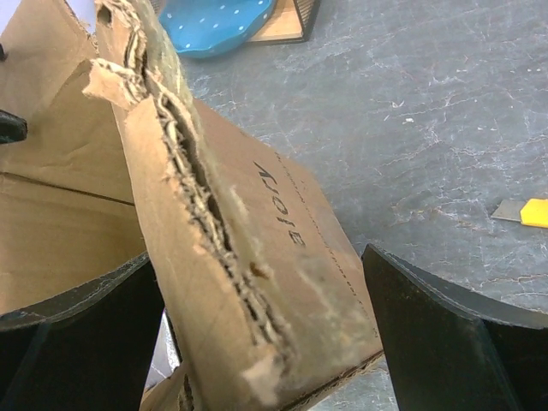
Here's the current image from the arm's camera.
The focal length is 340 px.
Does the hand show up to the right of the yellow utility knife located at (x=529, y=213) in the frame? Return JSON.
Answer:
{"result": false}
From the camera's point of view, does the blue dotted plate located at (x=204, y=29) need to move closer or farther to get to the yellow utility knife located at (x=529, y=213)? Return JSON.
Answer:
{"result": "closer"}
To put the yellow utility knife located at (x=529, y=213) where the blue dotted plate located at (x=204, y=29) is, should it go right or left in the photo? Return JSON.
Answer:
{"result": "left"}
